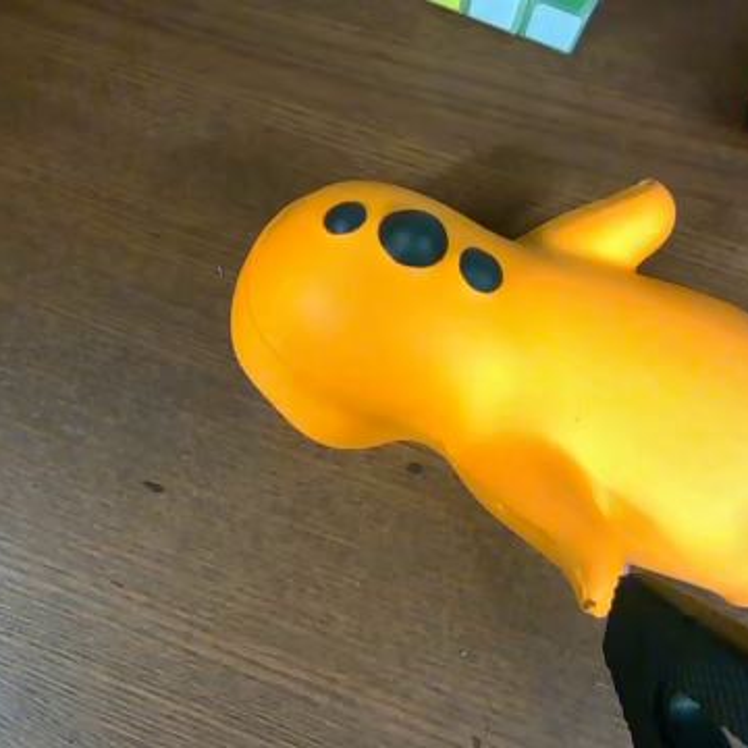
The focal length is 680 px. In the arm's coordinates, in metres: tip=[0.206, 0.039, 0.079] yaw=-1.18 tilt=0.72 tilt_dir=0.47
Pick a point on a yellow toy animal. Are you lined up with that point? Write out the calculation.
Yellow toy animal: pixel (640, 426)
Spot straight below the gripper: (316, 586)
Offset right in the picture ≈ 0.066 m
Offset up in the picture ≈ 0.032 m
Picture right, in the arm's axes = (cos(yaw), sin(yaw)) = (cos(-1.18), sin(-1.18)) = (0.381, -0.925)
Picture up, in the arm's axes = (-sin(yaw), cos(yaw)) = (0.925, 0.381)
Move = offset right × picture right + offset up × picture up = 0.066 × (0.381, -0.925) + 0.032 × (0.925, 0.381) = (0.055, -0.049) m
Target = tip + move = (0.206, 0.039) + (0.055, -0.049) = (0.261, -0.010) m
Length of the move = √(0.055² + (-0.049)²) = 0.074 m
Lined up (within 0.02 m)? 0.074 ≥ 0.02, so no
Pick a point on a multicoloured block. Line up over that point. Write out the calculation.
Multicoloured block: pixel (557, 30)
Spot straight below the gripper: (316, 586)
Offset right in the picture ≈ 0.078 m
Offset up in the picture ≈ 0.171 m
Picture right, in the arm's axes = (cos(yaw), sin(yaw)) = (cos(-1.18), sin(-1.18)) = (0.381, -0.925)
Picture up, in the arm's axes = (-sin(yaw), cos(yaw)) = (0.925, 0.381)
Move = offset right × picture right + offset up × picture up = 0.078 × (0.381, -0.925) + 0.171 × (0.925, 0.381) = (0.188, -0.007) m
Target = tip + move = (0.206, 0.039) + (0.188, -0.007) = (0.394, 0.032) m
Length of the move = √(0.188² + (-0.007)²) = 0.188 m
Lined up before the move (within 0.02 m)? 0.188 ≥ 0.02, so no
